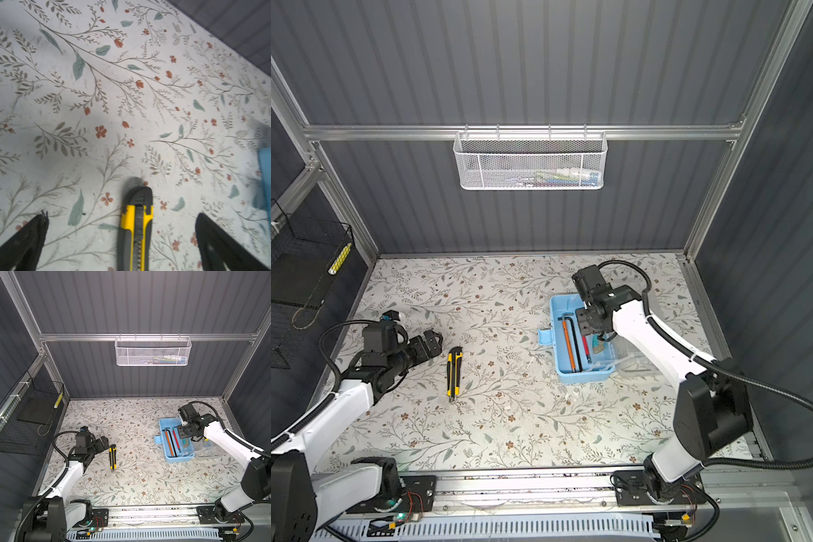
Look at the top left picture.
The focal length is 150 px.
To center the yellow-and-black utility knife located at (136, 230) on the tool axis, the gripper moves 20 mm to the right and 80 mm down.
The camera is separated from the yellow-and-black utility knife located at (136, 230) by 173 mm.
